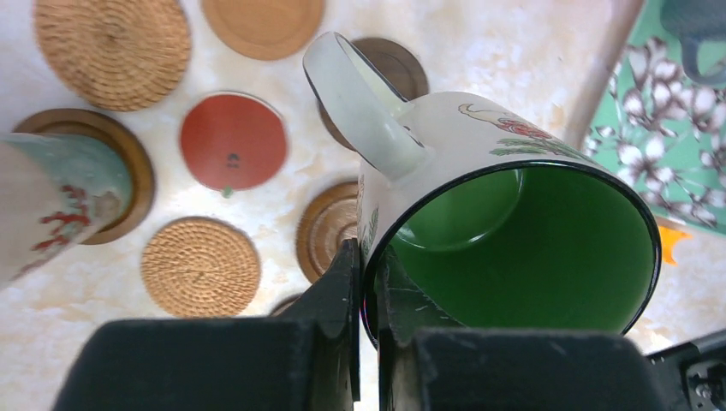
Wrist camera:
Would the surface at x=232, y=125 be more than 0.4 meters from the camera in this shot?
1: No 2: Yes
1
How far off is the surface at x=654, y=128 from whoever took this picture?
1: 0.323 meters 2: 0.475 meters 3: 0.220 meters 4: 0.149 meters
1
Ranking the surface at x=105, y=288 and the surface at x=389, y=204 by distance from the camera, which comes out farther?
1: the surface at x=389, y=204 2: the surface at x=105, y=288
2
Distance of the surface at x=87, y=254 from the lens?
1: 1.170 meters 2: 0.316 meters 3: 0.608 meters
2
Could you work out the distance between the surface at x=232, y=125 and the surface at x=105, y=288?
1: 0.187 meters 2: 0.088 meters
1
